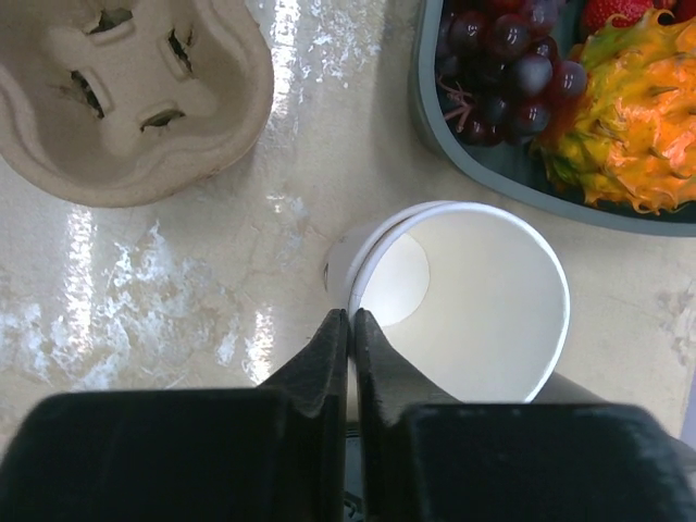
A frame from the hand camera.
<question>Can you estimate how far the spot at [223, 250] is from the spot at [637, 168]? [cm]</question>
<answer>23</answer>
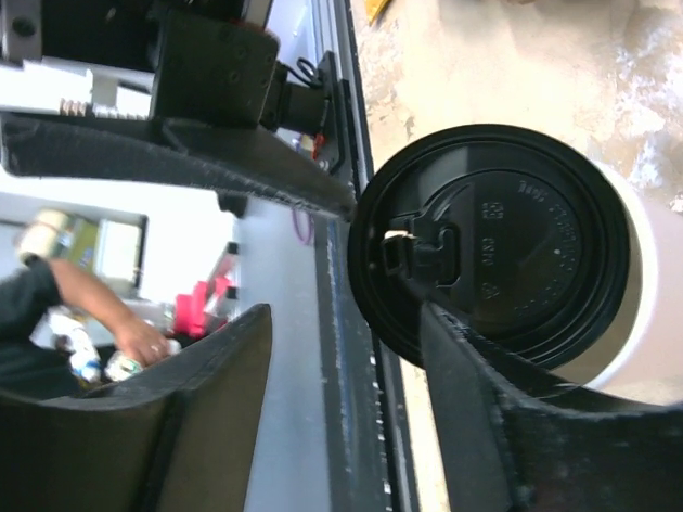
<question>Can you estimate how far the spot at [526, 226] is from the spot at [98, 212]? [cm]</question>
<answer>255</answer>
